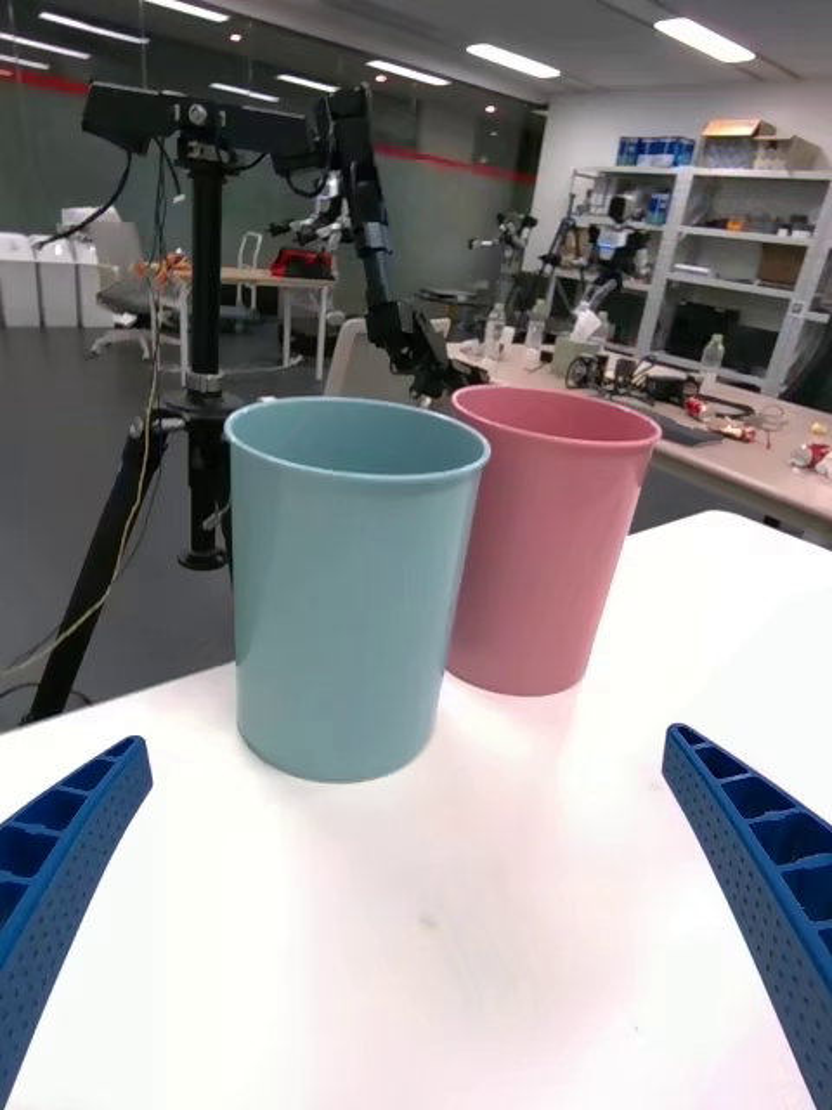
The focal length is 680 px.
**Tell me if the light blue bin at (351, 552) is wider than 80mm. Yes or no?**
Yes.

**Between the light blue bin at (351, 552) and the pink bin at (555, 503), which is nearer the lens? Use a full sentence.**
Between the pink bin at (555, 503) and the light blue bin at (351, 552), the one more in the foreground is the light blue bin.

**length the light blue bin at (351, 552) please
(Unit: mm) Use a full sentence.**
The physical length of the light blue bin at (351, 552) comes to roughly 268mm.

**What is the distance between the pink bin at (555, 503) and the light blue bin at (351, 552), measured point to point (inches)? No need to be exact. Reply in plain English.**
Straight-line distance, the pink bin at (555, 503) to the light blue bin at (351, 552): 7in.

